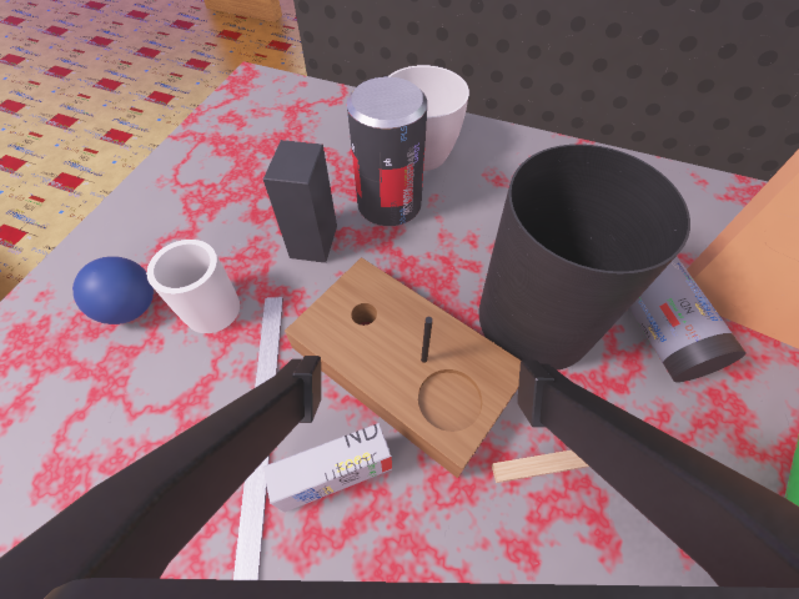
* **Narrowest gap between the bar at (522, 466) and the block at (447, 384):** 0.014 m
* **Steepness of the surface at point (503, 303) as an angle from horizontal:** 89°
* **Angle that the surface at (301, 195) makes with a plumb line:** 0°
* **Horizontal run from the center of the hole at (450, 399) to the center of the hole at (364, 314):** 0.096 m
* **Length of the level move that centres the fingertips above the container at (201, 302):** 0.223 m
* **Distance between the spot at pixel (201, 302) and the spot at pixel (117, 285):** 0.070 m
